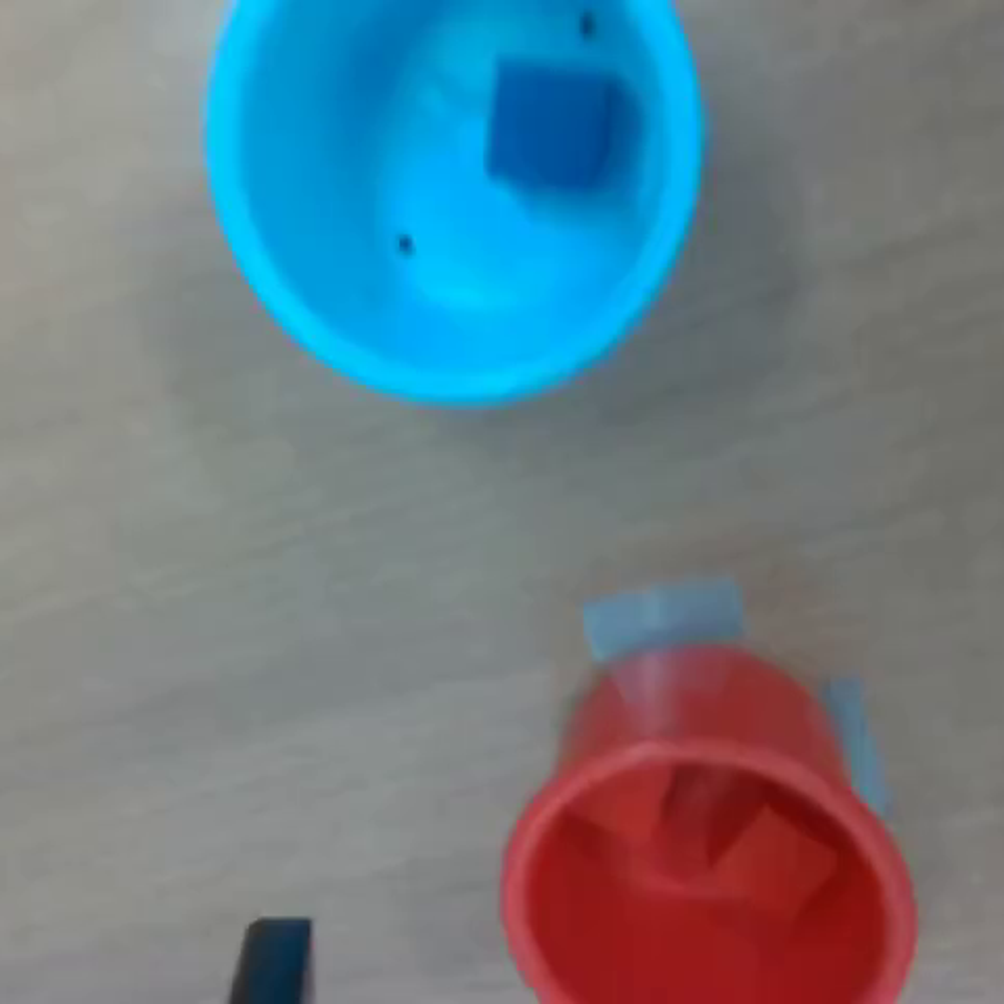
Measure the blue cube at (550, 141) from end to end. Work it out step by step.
Real span ≈ 2.5 cm
Edges: (544, 187), (560, 69)
Span in pixels = √((560 - 544)² + (187 - 69)²) = 119 px
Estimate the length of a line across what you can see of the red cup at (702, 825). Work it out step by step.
Real span ≈ 8.2 cm
Edges: (517, 825), (881, 825)
Span in pixels = 881 - 517 = 364 px
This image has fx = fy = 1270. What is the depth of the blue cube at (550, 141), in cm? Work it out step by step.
Depth = focal length × real span / span in pixels = 1270 × 2.5 / 119 = 26.7 cm
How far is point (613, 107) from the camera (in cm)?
29.2
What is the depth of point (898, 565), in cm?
34.1
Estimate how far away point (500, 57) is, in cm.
31.3
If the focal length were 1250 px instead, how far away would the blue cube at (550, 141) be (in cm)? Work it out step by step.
Depth = focal length × real span / span in pixels = 1250 × 2.5 / 119 = 26.3 cm
